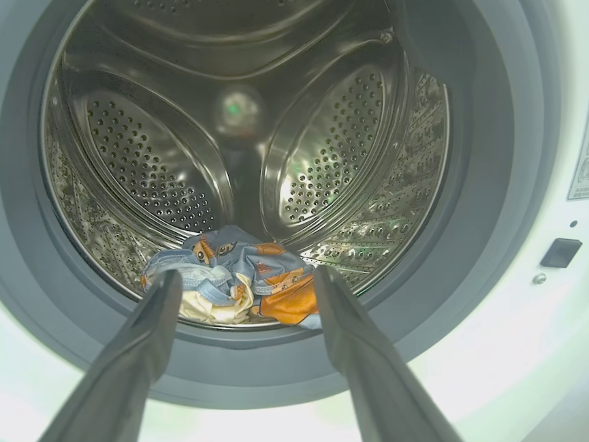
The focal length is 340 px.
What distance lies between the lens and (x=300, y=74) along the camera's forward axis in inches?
17.58

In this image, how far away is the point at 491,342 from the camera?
272 mm

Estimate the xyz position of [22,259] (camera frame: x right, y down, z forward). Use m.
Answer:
(-0.144, 0.021, 0.160)

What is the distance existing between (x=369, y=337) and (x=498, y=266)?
19.1 centimetres

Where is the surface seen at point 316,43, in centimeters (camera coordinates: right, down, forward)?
(2.9, -22.5, 42.0)

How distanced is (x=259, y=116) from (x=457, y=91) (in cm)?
31.0

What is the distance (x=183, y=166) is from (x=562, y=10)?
43.5 centimetres

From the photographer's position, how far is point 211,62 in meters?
0.413

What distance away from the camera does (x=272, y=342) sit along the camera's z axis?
29.9 cm

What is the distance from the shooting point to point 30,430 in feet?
0.695

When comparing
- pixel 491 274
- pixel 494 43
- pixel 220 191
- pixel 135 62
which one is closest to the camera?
pixel 494 43

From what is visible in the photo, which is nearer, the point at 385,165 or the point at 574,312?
the point at 574,312

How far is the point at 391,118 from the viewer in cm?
51.6

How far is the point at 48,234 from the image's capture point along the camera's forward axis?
0.194 m

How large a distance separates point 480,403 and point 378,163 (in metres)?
0.355

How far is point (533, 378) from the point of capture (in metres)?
0.277

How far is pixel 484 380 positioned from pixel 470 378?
0.39 inches

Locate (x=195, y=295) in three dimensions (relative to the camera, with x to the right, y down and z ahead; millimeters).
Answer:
(-88, 67, 291)

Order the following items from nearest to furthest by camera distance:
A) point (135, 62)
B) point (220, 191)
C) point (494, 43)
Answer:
point (494, 43) < point (135, 62) < point (220, 191)

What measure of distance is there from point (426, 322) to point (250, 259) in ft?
0.597

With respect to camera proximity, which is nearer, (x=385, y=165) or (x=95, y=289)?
(x=95, y=289)

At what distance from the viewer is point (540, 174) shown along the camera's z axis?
0.637ft
